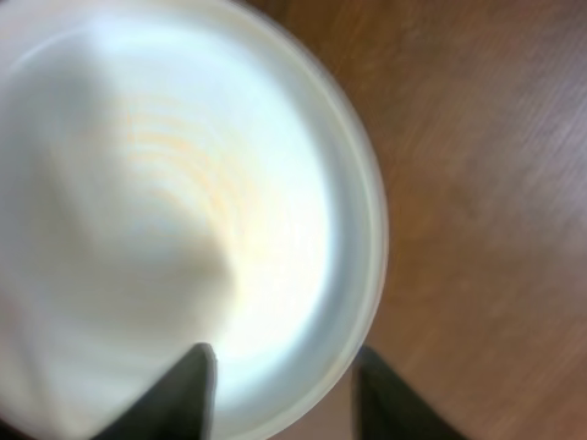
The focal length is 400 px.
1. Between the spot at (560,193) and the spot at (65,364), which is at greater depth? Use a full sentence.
Between the spot at (560,193) and the spot at (65,364), the more distant from the lens is the spot at (65,364).
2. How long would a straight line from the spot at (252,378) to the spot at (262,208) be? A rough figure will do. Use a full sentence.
From the spot at (252,378) to the spot at (262,208) it is 97mm.
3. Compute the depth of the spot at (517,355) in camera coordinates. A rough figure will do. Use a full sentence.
Seen from the camera, the spot at (517,355) lies at a depth of 197mm.
